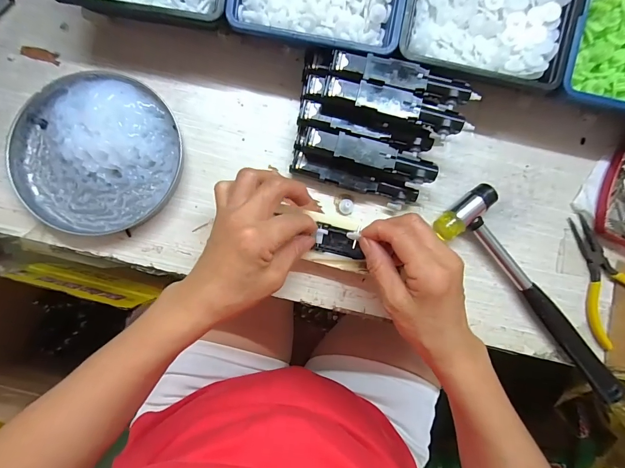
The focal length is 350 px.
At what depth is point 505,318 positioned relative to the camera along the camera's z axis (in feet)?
1.095

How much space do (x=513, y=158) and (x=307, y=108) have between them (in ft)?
0.701

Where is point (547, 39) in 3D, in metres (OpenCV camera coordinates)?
(0.201, -0.167, 0.298)

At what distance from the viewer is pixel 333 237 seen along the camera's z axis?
0.319 meters

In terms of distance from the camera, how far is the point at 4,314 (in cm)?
77.2

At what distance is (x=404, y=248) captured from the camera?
0.789 ft

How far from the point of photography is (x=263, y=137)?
0.335 m

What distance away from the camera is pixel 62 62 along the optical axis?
0.330 metres

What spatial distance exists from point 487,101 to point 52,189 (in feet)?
1.403

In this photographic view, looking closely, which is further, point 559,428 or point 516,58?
point 559,428

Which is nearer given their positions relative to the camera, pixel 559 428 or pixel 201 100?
pixel 201 100

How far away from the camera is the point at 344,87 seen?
286 mm

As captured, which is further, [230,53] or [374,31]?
[230,53]

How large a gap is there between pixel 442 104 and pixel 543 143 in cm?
13.7

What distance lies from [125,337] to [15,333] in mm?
776

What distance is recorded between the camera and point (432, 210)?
13.38 inches

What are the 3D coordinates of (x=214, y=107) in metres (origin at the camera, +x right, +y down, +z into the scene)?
(-0.095, -0.123, 0.337)

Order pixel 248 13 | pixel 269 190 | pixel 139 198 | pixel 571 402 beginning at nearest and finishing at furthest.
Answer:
pixel 269 190 < pixel 248 13 < pixel 139 198 < pixel 571 402

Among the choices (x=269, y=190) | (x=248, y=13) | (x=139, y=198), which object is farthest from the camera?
(x=139, y=198)

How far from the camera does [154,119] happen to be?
12.59 inches

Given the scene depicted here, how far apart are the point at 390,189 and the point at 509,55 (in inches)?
6.00

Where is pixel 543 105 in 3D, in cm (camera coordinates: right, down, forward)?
(23.6, -13.1, 35.5)

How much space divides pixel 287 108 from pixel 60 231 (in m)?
0.238
